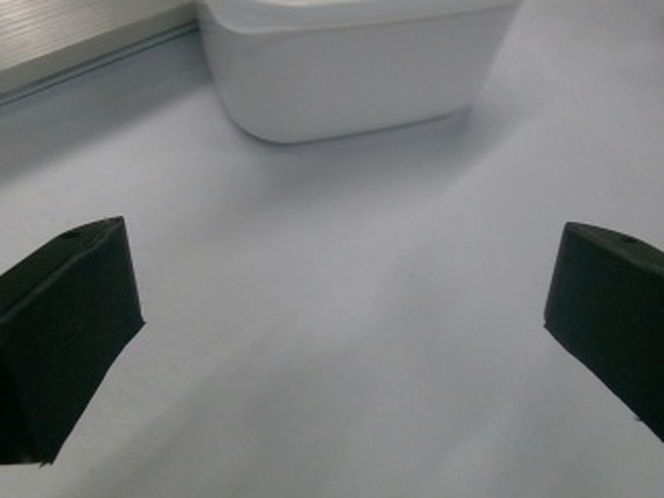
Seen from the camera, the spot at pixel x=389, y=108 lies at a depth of 18.5 centimeters.
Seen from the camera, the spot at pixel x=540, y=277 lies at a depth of 15.7 centimeters.
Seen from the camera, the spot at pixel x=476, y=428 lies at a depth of 12.4 centimeters.
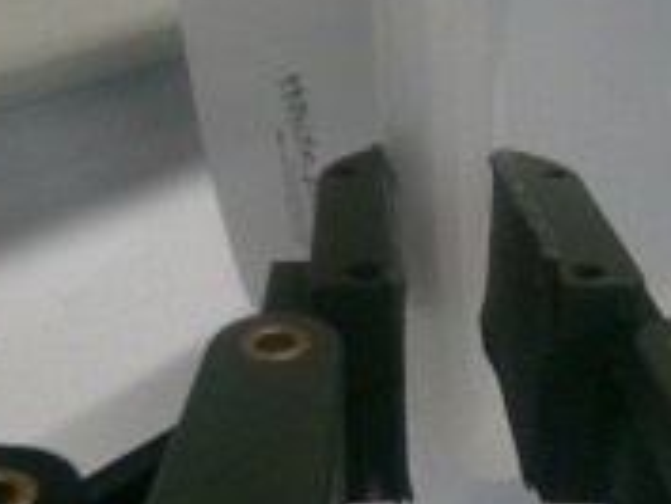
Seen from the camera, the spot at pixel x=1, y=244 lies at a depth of 20.5 centimeters.
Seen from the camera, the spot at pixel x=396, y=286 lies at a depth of 8.1 centimeters.
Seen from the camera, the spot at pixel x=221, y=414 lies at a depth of 6.6 centimeters.
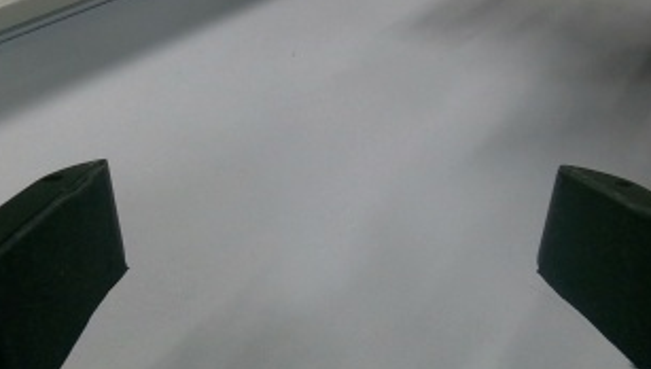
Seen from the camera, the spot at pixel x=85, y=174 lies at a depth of 8.2 centimeters.
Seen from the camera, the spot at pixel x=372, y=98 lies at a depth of 19.9 centimeters.
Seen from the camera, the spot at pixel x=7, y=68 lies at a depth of 18.1 centimeters.
